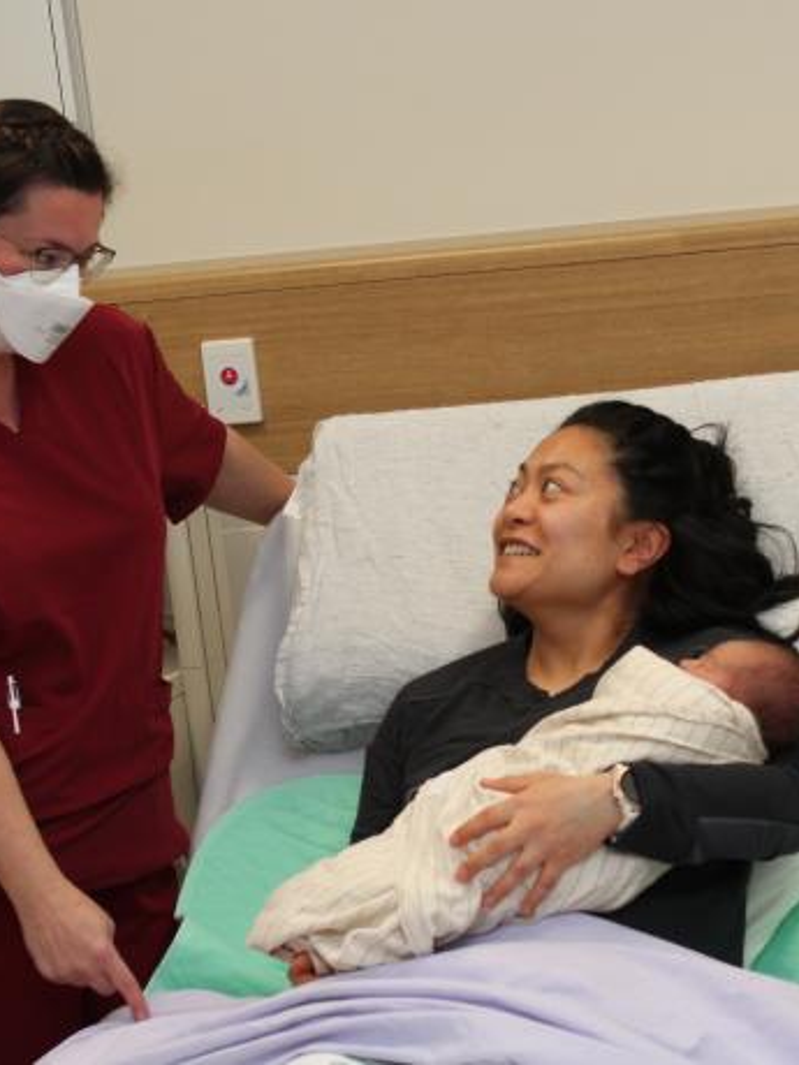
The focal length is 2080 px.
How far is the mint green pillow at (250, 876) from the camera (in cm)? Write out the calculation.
Endpoints: (355, 773), (150, 989)
Real size ≈ 31.6 cm
Size in pixels = √((355 − 150)² + (989 − 773)²) = 298 px
Depth = focal length × real size ÷ size in pixels = 2080 × 31.6 ÷ 298 = 220.6 cm
